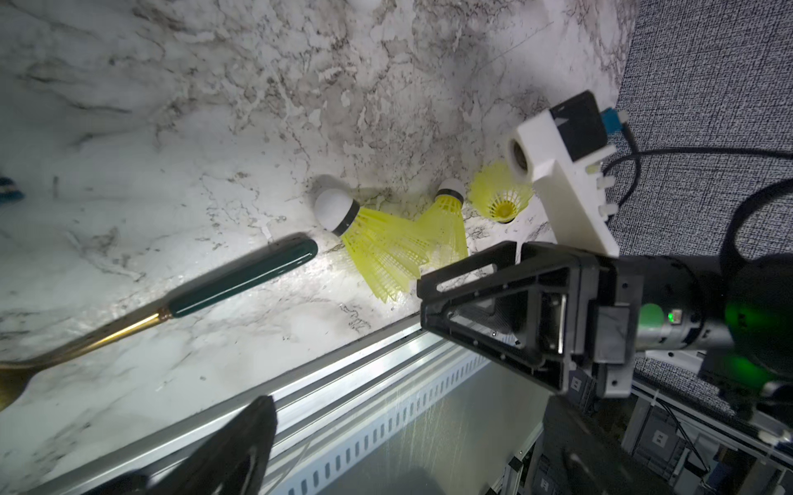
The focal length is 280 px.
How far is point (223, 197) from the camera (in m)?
0.152
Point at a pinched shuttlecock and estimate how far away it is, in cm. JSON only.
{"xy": [386, 244], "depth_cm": 18.5}
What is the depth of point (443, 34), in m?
0.222
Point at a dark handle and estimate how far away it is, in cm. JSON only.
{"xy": [295, 255], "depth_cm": 17.7}
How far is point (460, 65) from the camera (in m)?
0.242
